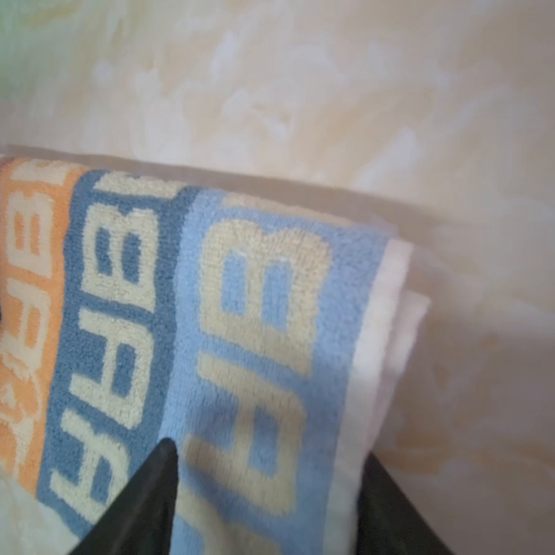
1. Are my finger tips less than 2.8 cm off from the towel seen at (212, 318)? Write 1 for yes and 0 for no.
0
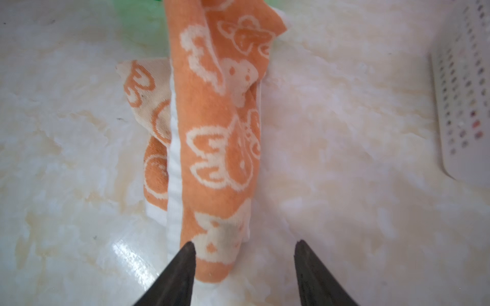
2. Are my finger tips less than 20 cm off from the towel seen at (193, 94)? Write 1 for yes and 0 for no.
1
